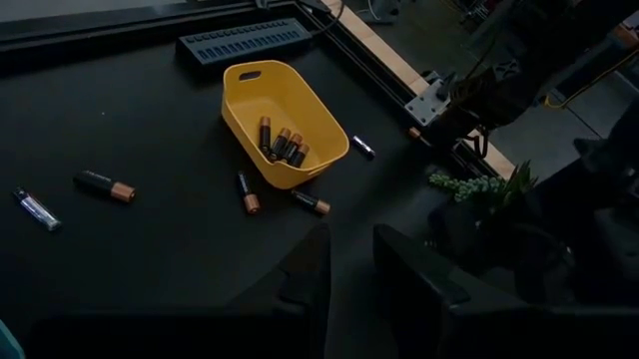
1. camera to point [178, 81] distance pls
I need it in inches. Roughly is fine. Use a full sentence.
Point [178, 81] is at a depth of 16 in.
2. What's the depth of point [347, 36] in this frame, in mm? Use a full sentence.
Point [347, 36] has a depth from the camera of 624 mm.
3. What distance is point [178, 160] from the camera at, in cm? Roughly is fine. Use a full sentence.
Relative to the camera, point [178, 160] sits at a depth of 35 cm.
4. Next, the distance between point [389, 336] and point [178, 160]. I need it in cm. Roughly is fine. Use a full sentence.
The real-world distance between point [389, 336] and point [178, 160] is approximately 30 cm.
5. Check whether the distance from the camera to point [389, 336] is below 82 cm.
yes
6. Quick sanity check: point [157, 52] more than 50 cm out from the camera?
no
